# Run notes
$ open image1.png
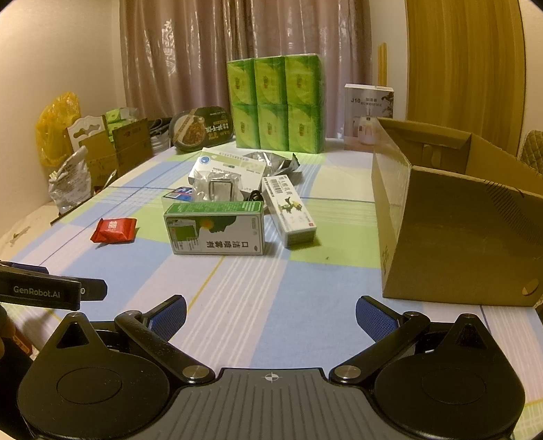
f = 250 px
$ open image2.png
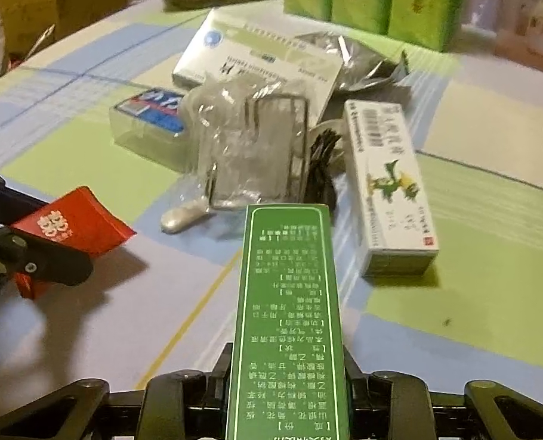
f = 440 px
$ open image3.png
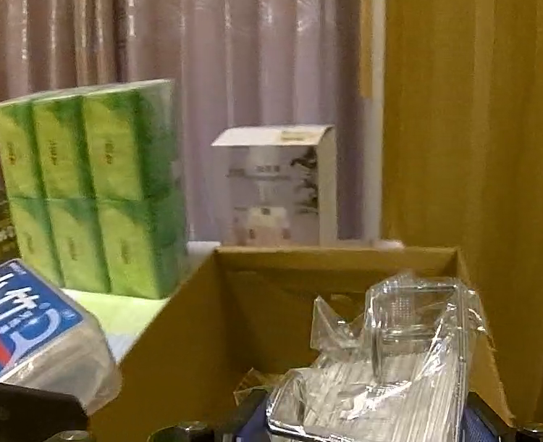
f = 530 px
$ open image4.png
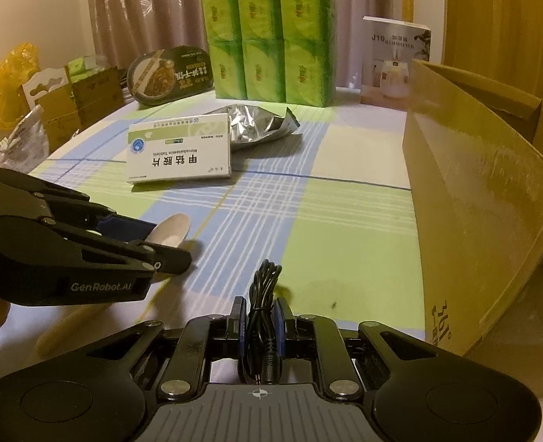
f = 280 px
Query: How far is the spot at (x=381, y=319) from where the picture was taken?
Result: 16.7 centimetres
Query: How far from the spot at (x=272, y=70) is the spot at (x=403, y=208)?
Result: 38.0 centimetres
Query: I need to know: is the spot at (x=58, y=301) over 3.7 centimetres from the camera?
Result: Yes
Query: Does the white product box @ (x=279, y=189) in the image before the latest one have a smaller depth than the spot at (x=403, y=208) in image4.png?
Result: No
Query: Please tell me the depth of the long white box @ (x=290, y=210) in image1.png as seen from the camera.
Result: 32.2 centimetres
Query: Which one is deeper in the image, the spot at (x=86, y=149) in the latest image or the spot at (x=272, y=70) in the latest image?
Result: The spot at (x=272, y=70) in the latest image
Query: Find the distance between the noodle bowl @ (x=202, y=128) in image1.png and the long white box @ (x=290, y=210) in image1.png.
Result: 53.6 centimetres
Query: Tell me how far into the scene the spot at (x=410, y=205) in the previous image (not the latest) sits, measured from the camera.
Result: 78.0 centimetres
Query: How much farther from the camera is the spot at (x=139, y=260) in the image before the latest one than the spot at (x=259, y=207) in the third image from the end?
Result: 50.9 centimetres
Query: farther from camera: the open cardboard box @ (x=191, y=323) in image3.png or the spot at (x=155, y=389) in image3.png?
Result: The open cardboard box @ (x=191, y=323) in image3.png
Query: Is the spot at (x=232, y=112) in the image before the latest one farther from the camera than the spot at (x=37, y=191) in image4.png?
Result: Yes
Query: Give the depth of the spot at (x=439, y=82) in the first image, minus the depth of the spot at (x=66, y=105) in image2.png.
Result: 21.6 centimetres
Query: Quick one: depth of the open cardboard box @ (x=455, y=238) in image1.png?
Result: 17.4 centimetres
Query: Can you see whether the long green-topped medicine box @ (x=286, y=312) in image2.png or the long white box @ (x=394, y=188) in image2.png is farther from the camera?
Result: The long white box
